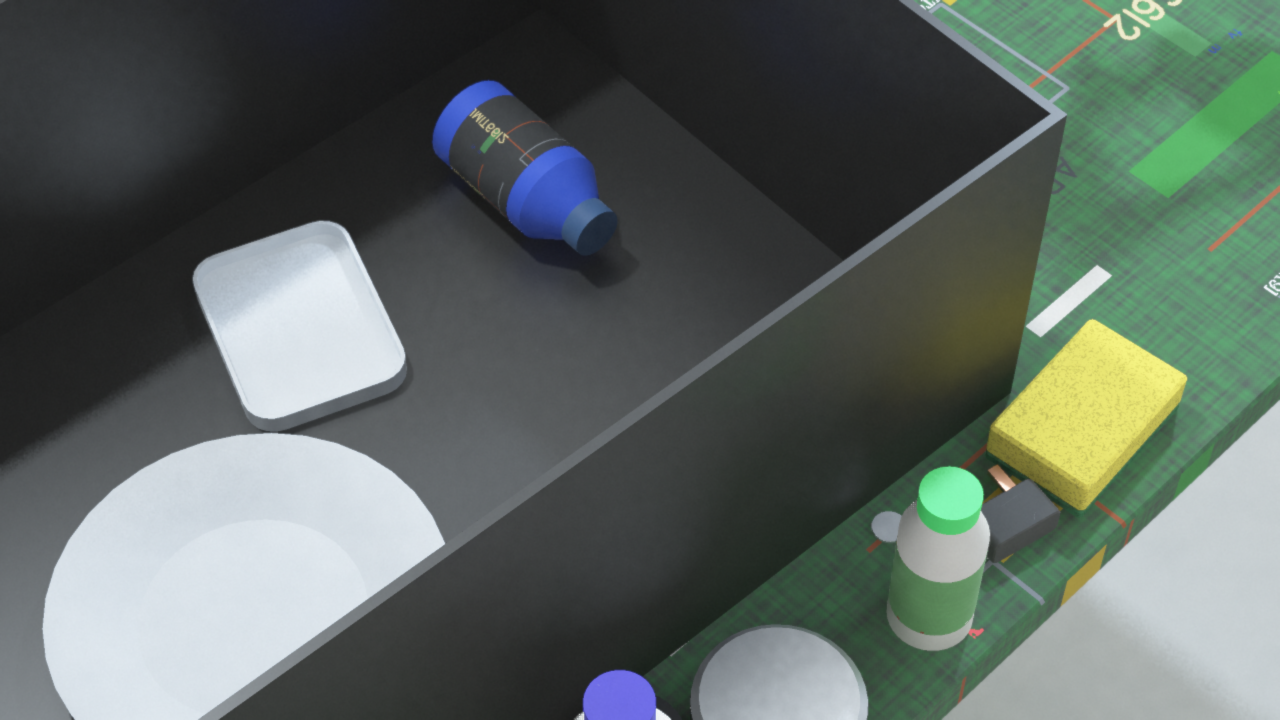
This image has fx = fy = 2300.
[INFO] lens-to-coin at <886, 526> distance: 1.2 metres
[INFO] line length the spot at <132, 98> to the bottle at <523, 168>: 0.2 metres
[INFO] range the plate at <221, 571> to the coin at <886, 526>: 0.3 metres
[INFO] point-to-point distance the spot at <755, 525>–the sponge at <1085, 417>: 0.2 metres
